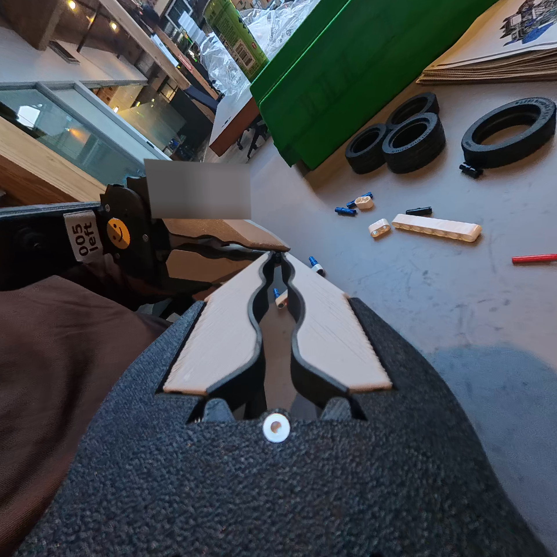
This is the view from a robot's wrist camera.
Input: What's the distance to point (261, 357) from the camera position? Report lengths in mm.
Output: Around 77 millimetres
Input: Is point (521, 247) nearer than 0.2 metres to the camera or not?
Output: Yes
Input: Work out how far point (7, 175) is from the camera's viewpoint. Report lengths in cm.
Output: Around 56.0 centimetres
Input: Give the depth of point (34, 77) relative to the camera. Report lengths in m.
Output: Around 3.055 metres
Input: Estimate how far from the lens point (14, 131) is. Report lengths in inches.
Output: Around 24.2 inches
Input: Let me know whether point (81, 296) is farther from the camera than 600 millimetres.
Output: No
